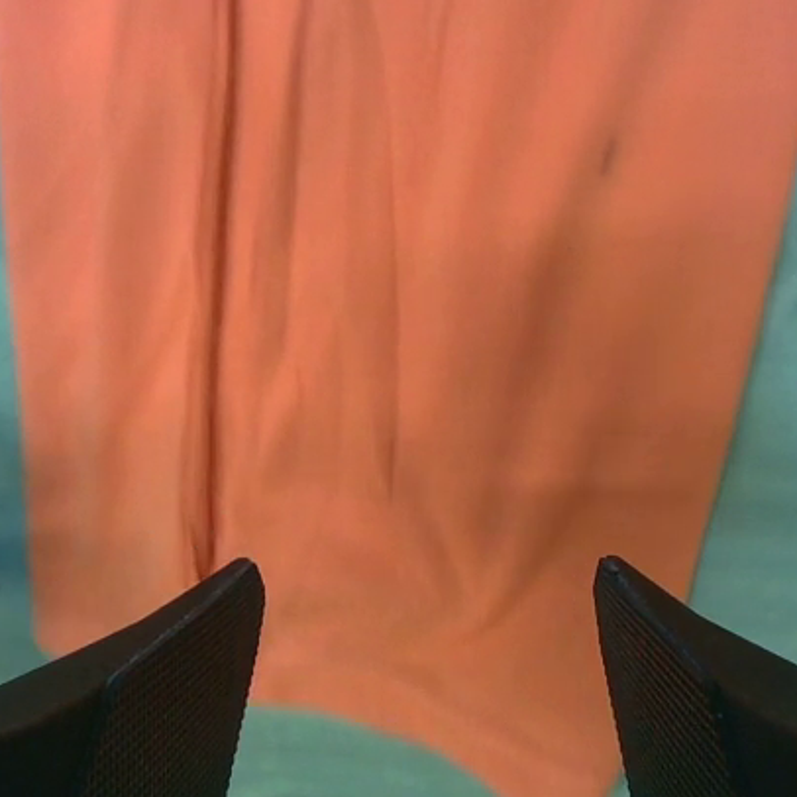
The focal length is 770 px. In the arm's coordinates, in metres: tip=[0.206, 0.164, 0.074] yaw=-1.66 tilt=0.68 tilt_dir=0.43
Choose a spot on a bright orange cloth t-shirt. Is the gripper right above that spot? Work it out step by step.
Bright orange cloth t-shirt: at (391, 283)
Spot straight below the gripper: (514, 489)
Offset right in the picture ≈ -0.033 m
Offset up in the picture ≈ 0.052 m
Picture right, in the arm's axes = (cos(yaw), sin(yaw)) = (cos(-1.66), sin(-1.66)) = (-0.089, -0.996)
Picture up, in the arm's axes = (-sin(yaw), cos(yaw)) = (0.996, -0.089)
Move = offset right * picture right + offset up * picture up = -0.033 * (-0.089, -0.996) + 0.052 * (0.996, -0.089) = (0.055, 0.028) m
New position = tip + move = (0.206, 0.164) + (0.055, 0.028) = (0.261, 0.192) m
Length of the move = sqrt(0.055^2 + 0.028^2) = 0.062 m
Lined up (within 0.02 m)? 0.062 >= 0.02, so no
